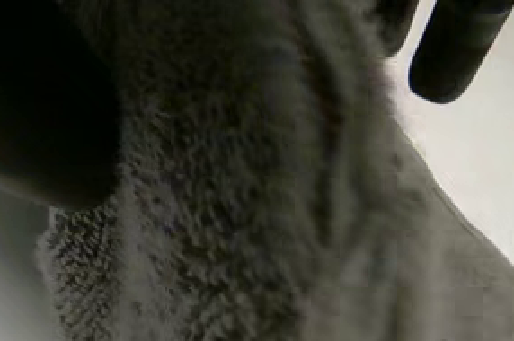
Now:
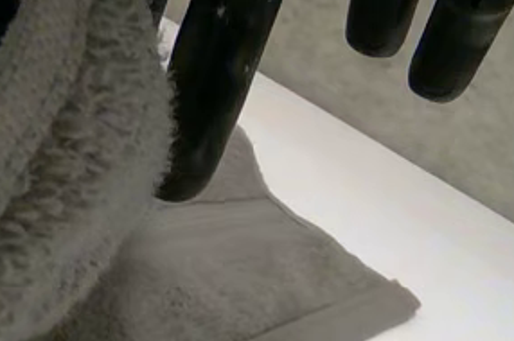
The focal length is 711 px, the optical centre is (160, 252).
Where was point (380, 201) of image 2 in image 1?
out of view
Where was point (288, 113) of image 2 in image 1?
out of view
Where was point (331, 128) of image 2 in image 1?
out of view
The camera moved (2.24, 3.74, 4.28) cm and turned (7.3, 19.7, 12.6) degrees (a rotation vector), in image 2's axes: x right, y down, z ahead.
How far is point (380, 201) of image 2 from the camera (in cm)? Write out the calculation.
Match in image 1: out of view, so can't triangulate
Depth ~ 55.6 cm
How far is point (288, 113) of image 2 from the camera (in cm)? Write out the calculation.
Match in image 1: out of view, so can't triangulate
Depth ~ 64.6 cm
